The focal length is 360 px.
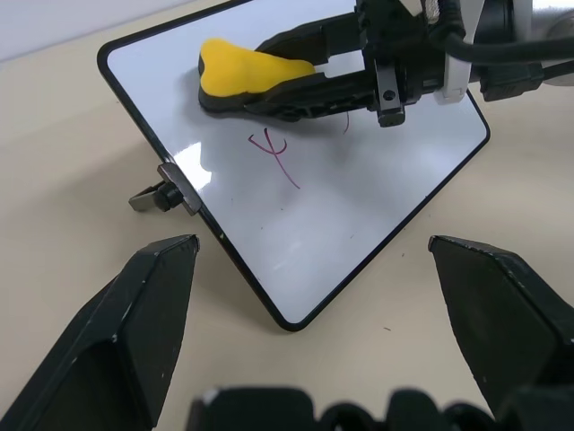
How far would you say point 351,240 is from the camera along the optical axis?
22.3cm

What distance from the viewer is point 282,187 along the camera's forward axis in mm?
202

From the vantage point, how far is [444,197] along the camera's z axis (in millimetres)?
274

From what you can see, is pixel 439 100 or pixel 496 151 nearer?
pixel 439 100

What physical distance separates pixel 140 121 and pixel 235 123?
1.89 inches

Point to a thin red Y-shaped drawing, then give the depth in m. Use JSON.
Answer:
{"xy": [274, 154], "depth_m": 0.202}

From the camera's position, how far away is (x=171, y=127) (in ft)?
0.56

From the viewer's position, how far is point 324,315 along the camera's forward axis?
220 millimetres

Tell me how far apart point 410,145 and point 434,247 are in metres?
0.17

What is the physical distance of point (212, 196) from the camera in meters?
0.17

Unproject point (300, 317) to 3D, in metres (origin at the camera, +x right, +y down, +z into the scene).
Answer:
(0.007, 0.054, 0.192)

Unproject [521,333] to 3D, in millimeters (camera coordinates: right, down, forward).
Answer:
(45, 22, 66)

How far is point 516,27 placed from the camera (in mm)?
164

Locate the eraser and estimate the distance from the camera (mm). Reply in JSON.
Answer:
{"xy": [238, 71], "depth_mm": 183}

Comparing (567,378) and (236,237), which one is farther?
(236,237)

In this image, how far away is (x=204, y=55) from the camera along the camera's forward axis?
180mm

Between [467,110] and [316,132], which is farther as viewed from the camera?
[467,110]

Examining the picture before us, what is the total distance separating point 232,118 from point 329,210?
0.260 feet

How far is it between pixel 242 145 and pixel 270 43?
0.07 meters
